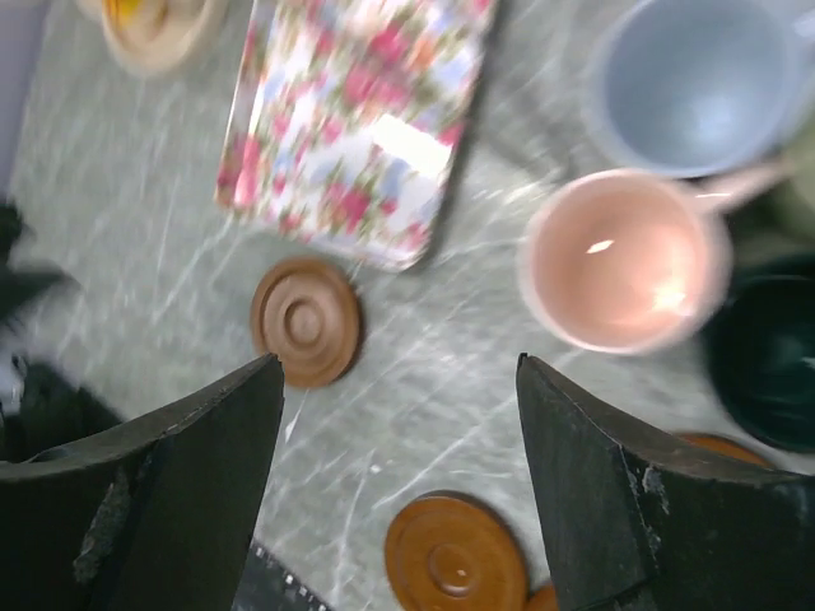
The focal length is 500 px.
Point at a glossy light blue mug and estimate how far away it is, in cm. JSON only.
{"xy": [701, 82], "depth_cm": 25.6}
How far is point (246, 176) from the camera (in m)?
0.45
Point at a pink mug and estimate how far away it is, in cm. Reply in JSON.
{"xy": [627, 255], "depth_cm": 31.1}
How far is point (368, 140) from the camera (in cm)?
38.9
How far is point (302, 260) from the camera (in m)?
0.42
